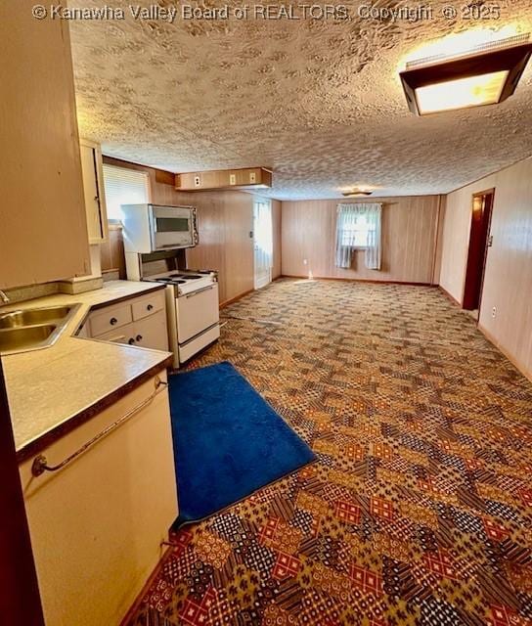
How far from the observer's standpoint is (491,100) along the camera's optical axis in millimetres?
1797

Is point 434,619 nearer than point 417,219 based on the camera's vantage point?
Yes

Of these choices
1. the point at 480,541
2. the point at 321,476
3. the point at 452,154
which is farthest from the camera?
the point at 452,154

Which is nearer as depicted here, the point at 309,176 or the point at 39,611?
the point at 39,611

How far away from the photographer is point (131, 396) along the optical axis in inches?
48.6

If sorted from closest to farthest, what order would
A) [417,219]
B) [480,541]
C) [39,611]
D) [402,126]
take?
1. [39,611]
2. [480,541]
3. [402,126]
4. [417,219]

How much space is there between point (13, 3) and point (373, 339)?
166 inches

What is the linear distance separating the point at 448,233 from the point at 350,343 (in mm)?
4418

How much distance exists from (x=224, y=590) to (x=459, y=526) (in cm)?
115

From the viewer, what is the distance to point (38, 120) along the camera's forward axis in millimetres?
662

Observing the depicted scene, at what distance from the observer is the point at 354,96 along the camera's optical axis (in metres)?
1.97

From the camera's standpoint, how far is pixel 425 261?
7844 mm

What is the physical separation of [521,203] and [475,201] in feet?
6.14

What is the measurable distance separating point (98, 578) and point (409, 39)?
2304 millimetres

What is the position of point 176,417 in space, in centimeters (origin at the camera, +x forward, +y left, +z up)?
(265, 70, -82)

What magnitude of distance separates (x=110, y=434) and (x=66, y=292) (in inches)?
82.2

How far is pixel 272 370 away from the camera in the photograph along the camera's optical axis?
3453mm

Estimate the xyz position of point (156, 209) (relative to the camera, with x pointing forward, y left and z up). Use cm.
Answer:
(345, 111, 105)

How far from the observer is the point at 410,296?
266 inches

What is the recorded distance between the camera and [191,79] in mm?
1721

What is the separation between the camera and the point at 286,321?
5.12 meters

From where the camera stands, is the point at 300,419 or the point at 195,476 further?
the point at 300,419

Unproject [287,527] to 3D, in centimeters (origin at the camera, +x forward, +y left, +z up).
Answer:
(165, -10, -105)
